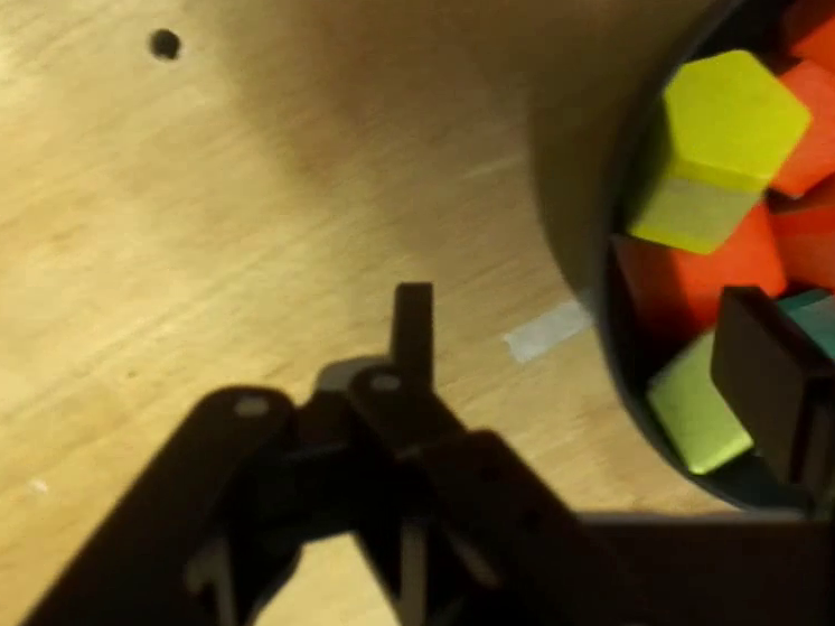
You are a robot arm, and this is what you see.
[request] Pulling the large yellow block at pixel (713,157) toward the side edge of the photo it's farthest from: left or right?
[reply] Left.
[request] If you ran np.flipud on the photo, which side would the large yellow block at pixel (713,157) appear on, right or left?
[reply] Right.
